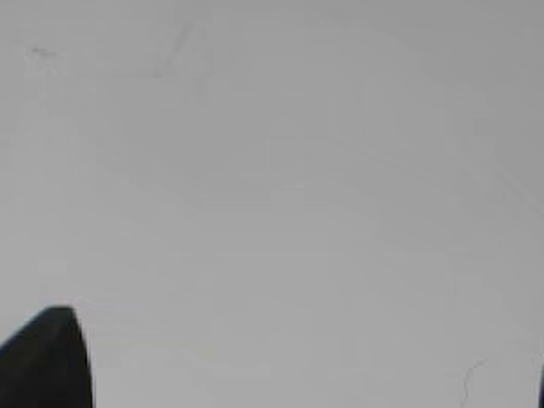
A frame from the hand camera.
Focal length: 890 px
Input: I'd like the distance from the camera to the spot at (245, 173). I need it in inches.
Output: 15.9
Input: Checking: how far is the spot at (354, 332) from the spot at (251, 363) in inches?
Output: 1.7
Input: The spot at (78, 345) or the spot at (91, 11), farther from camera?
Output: spot at (91, 11)
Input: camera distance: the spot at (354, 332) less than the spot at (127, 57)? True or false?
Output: true
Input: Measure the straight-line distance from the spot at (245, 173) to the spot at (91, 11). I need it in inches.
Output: 5.2
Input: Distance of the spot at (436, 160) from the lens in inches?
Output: 16.2
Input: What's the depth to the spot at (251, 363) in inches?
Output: 13.7
